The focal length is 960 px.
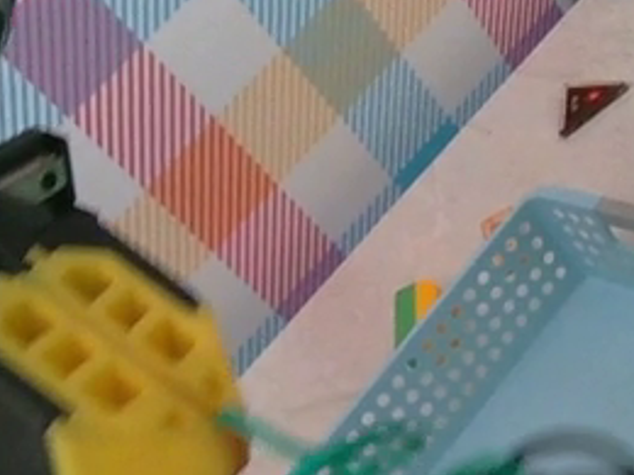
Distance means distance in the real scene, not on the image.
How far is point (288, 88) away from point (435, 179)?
15.6 centimetres

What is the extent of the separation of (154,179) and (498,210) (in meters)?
0.298

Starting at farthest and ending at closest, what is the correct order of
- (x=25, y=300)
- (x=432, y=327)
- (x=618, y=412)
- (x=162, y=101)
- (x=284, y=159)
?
(x=284, y=159)
(x=162, y=101)
(x=432, y=327)
(x=618, y=412)
(x=25, y=300)

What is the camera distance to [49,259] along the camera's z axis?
228 mm

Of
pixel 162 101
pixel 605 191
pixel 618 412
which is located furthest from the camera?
pixel 162 101

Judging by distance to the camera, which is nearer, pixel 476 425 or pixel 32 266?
pixel 32 266

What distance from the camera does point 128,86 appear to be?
828 mm

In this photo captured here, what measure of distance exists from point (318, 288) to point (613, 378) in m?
0.415

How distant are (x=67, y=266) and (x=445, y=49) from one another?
2.535 feet

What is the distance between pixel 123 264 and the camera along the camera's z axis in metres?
0.233

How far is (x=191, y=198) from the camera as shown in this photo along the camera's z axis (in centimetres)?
87.3

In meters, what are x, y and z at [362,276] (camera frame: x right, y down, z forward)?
(0.042, 0.035, 0.851)

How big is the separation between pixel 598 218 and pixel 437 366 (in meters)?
0.142

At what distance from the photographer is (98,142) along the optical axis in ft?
2.714

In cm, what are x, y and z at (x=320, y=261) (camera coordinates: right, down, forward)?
(0.6, 2.5, 94.8)

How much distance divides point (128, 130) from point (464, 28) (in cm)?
34.9

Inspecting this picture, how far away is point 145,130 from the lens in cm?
84.2

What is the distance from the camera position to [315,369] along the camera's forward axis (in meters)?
0.803

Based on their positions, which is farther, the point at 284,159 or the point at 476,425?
the point at 284,159

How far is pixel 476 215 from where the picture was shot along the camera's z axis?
79.9 cm

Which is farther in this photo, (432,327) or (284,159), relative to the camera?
(284,159)

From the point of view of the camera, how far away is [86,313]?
22.1 cm

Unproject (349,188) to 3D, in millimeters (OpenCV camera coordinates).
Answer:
(34, -47, 942)
